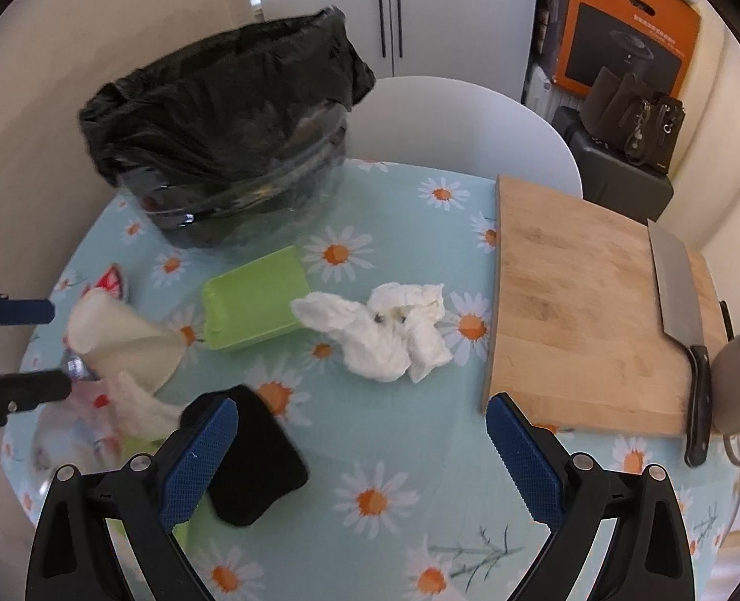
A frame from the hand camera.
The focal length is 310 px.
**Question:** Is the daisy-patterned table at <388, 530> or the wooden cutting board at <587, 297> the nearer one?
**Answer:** daisy-patterned table

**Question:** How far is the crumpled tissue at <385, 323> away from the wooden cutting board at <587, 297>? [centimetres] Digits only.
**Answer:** 17.9

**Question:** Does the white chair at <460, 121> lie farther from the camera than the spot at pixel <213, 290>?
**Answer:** yes

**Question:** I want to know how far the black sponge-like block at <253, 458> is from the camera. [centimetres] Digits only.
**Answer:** 14.8

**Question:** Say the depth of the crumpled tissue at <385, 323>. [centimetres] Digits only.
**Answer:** 20.2

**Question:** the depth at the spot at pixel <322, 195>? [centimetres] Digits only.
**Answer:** 28.3

